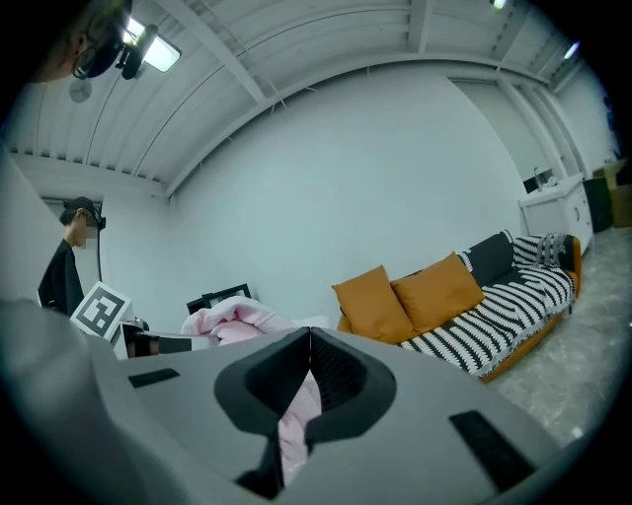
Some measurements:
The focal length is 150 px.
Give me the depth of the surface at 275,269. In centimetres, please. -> Roughly 122.8cm.
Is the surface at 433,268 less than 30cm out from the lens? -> No.
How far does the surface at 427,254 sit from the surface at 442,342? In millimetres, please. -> Around 621mm.
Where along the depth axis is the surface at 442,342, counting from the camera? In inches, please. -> It's 21.0in away.
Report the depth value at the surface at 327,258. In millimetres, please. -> Roughly 1122mm.
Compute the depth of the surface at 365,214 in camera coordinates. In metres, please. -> Looks like 1.052m.
